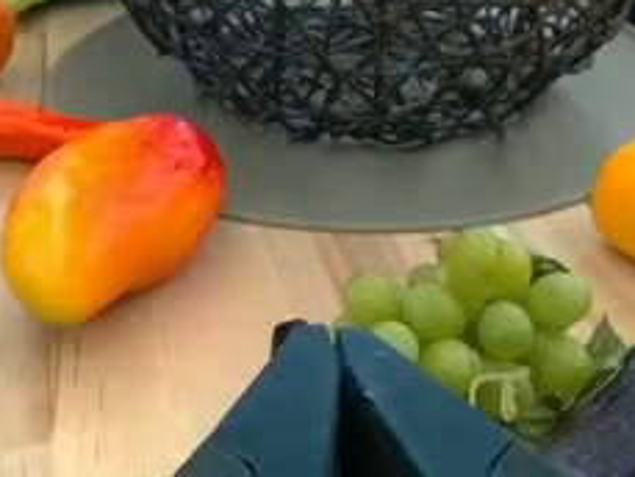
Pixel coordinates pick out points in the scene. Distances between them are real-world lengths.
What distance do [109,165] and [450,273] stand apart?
13.5cm

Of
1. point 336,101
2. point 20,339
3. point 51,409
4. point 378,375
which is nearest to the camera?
point 378,375

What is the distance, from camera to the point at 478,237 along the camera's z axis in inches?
11.77

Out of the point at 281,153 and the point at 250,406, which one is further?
the point at 281,153

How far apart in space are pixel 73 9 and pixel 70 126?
0.254m

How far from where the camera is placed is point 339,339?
0.103 metres

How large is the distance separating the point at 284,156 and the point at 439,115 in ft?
0.262

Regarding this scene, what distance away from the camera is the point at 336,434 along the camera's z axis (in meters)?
0.081

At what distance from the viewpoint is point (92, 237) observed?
0.316m

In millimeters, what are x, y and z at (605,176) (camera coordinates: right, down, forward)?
(117, -26, 374)

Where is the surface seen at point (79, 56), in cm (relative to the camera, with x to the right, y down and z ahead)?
(-15.6, -11.8, 57.2)

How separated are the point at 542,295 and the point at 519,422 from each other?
40 mm

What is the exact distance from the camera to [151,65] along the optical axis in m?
0.561

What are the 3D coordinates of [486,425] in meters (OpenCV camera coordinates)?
(0.014, 0.016, 0.080)

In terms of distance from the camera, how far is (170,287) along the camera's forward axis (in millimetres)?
366

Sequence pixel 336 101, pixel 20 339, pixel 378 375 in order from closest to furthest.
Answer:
1. pixel 378 375
2. pixel 20 339
3. pixel 336 101

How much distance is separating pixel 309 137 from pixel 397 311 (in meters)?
0.203

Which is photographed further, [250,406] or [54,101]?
[54,101]

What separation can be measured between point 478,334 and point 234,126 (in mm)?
240

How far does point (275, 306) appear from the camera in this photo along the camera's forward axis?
1.169 ft

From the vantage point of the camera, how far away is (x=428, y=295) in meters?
0.283

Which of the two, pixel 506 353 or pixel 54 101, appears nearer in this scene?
pixel 506 353

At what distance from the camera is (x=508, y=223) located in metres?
0.406
